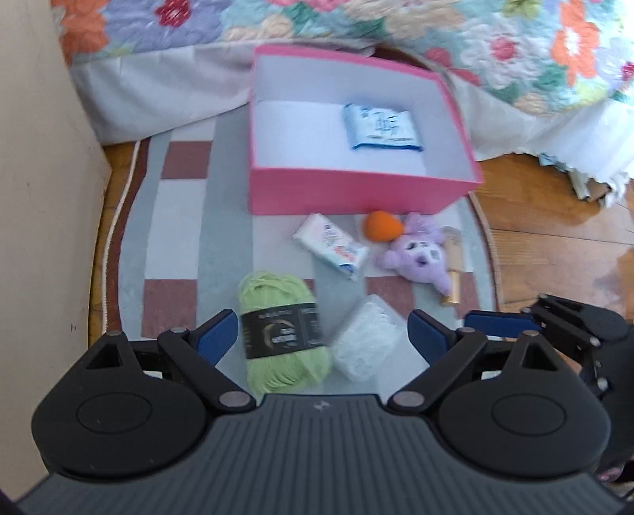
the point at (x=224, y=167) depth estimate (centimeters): 38.3
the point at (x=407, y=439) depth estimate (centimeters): 4.7
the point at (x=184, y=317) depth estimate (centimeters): 29.8
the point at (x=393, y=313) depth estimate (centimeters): 33.0
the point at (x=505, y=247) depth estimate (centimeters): 47.2
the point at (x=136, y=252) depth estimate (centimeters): 30.9
